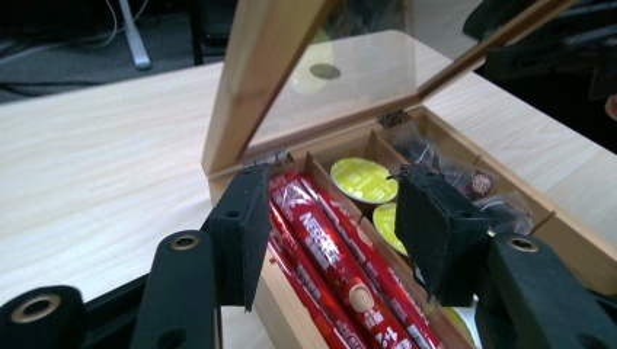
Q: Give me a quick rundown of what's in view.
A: An open wooden box with a clear-windowed lid sits on a pale wood-grain table. Its compartments hold long red packets, round yellow-topped items and some small clear-wrapped items. The black gripper fingers are in the foreground, and there's a dark floor with a cable behind the table.
Q: So how far away from us is the red sticks at (328, 246) in this picture? Measure in cm. A rough figure will do.
A: 19
Q: Find out if pixel (277, 278) is farther than 30 cm from the camera
A: no
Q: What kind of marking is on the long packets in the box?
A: They have white lettering printed on them.
Q: Estimate how far from the lens pixel (591, 247) is. Measure in cm. A rough figure will do.
A: 23
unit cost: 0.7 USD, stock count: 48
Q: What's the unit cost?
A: The unit cost is 0.7 USD.
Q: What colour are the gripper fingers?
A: Black
Q: So how far away from us is pixel (310, 98) in this picture? Measure in cm. A rough figure will do.
A: 20
